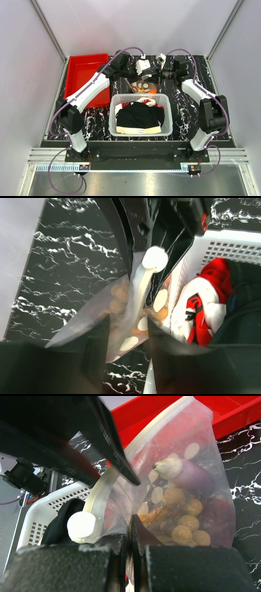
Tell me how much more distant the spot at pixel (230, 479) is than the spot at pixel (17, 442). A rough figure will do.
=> 0.27 metres
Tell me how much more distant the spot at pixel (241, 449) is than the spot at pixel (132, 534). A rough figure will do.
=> 0.30 metres
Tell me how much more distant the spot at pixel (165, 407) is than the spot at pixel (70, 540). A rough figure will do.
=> 0.30 metres
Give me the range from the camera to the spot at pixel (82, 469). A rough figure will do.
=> 0.12 metres
